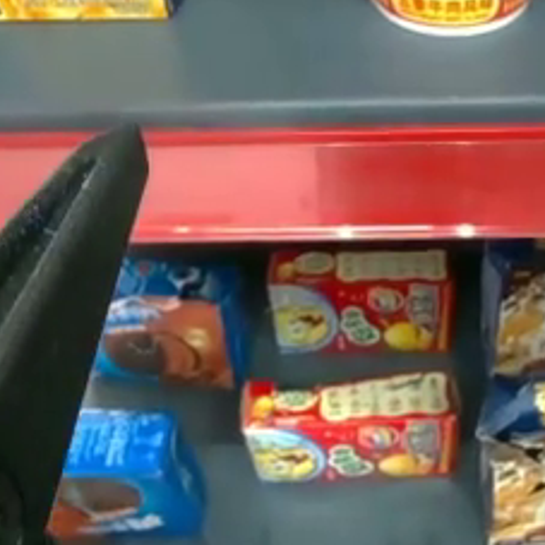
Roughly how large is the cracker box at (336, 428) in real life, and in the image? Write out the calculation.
Actual span ≈ 14.4 cm
Endpoints: (244, 432), (455, 423)
Span in pixels = √((455 - 244)² + (432 - 423)²) = 211 px
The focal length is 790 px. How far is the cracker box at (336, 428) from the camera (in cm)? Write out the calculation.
Depth = focal length × actual span / span in pixels = 790 × 14.4 / 211 = 53.9 cm
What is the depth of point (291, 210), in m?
0.277
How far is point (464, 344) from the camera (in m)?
0.660
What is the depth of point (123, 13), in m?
0.312
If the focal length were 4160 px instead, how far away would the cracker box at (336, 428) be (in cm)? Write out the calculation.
Depth = focal length × actual span / span in pixels = 4160 × 14.4 / 211 = 283.9 cm
